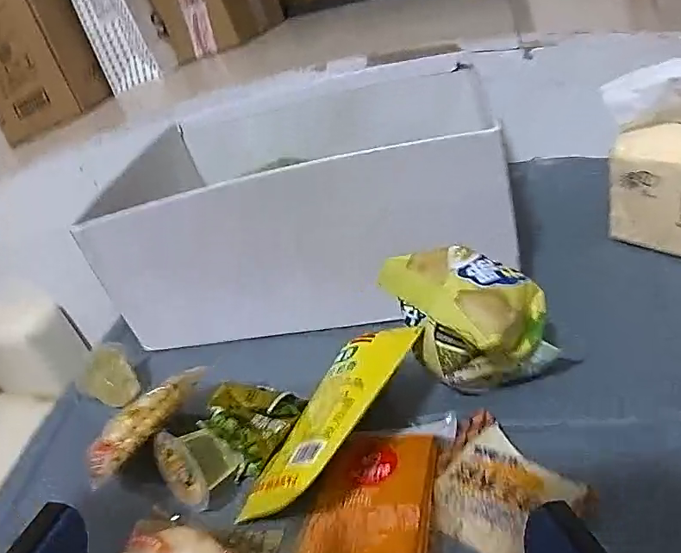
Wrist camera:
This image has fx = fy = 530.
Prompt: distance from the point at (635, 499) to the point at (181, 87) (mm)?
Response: 653

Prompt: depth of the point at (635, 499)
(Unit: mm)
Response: 200

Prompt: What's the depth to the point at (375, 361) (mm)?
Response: 246

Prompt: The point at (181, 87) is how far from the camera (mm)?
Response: 639

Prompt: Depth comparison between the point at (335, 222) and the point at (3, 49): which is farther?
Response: point at (3, 49)

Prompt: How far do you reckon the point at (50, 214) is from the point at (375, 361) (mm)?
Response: 643

